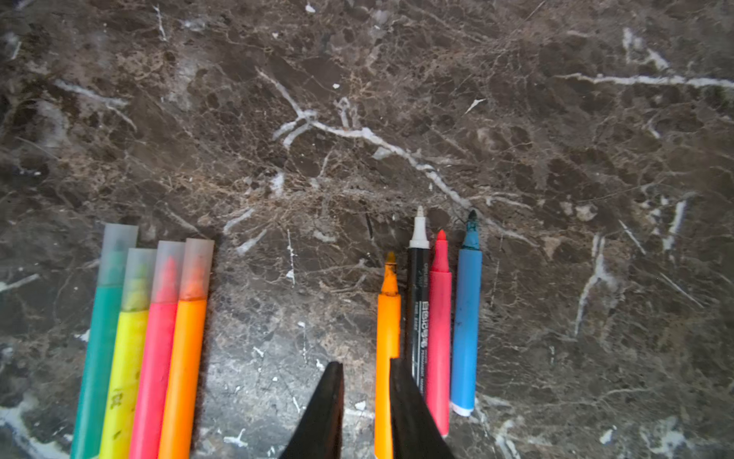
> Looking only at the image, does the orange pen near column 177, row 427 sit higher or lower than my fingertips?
In the image, the orange pen near column 177, row 427 appears lower than the fingertips.
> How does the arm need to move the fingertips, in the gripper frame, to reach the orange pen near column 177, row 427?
In the end effector's own frame, reaching the orange pen near column 177, row 427 takes a move of 0.114 meters to the left, 0.080 meters down and 0.024 meters forward.
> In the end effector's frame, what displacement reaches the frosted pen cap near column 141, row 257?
In the end effector's own frame, reaching the frosted pen cap near column 141, row 257 takes a move of 0.140 meters to the left, 0.002 meters up and 0.071 meters forward.
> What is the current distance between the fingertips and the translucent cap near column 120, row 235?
Distance from the claw tips to the translucent cap near column 120, row 235 is estimated at 0.172 meters.
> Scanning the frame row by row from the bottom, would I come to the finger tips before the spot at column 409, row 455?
No.
